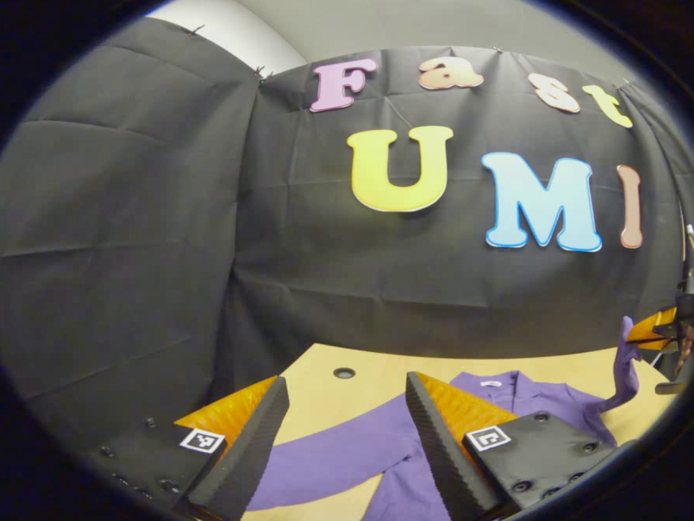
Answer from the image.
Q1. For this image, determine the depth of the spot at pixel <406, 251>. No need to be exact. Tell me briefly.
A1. Along the camera's viewing axis, the spot at pixel <406, 251> is 29 inches out.

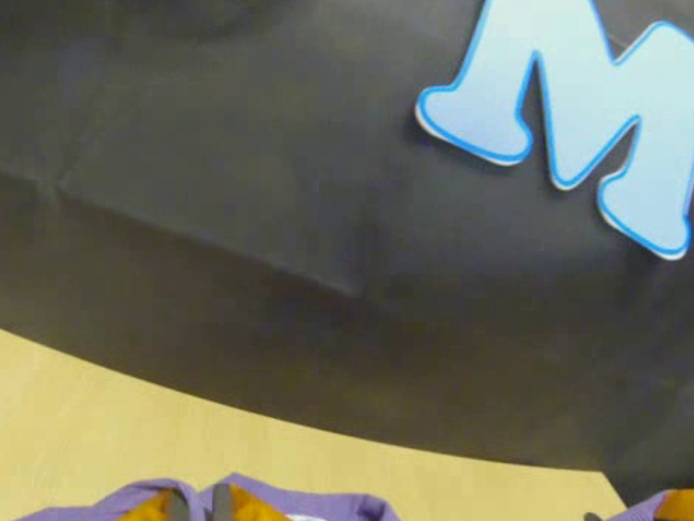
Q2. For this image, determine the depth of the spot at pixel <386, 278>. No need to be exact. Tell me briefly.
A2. Along the camera's viewing axis, the spot at pixel <386, 278> is 18 inches out.

